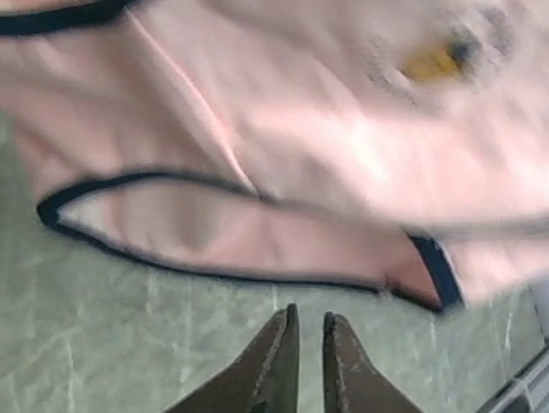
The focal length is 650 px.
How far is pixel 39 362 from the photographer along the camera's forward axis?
33.4 centimetres

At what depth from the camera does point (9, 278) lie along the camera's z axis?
33.5 cm

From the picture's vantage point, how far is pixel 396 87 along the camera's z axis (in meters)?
0.189

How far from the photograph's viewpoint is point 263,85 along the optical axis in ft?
0.638

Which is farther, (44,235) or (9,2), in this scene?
(44,235)

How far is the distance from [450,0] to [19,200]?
0.259 metres

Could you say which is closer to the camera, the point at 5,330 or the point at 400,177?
the point at 400,177

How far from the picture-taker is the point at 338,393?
94 mm

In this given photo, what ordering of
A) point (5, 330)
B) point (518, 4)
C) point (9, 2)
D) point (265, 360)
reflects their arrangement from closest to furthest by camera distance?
point (265, 360)
point (518, 4)
point (9, 2)
point (5, 330)

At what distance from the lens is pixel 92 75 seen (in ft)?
0.664

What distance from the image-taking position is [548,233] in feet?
0.671

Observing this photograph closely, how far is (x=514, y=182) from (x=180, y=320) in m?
0.259

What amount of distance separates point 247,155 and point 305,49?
0.035 m

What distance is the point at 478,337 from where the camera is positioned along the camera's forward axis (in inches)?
26.82

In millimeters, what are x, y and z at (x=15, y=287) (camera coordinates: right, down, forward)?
(-129, 41, 336)

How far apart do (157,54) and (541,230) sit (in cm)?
12.9

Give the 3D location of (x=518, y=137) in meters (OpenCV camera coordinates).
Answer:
(0.073, -0.021, 0.190)

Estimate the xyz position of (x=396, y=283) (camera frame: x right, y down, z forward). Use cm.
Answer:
(4.7, 3.0, 24.8)

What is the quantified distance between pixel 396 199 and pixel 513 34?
58mm

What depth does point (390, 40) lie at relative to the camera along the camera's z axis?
180 millimetres

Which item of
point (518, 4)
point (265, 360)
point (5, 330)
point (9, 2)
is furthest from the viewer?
point (5, 330)

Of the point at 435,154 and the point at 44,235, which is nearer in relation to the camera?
the point at 435,154
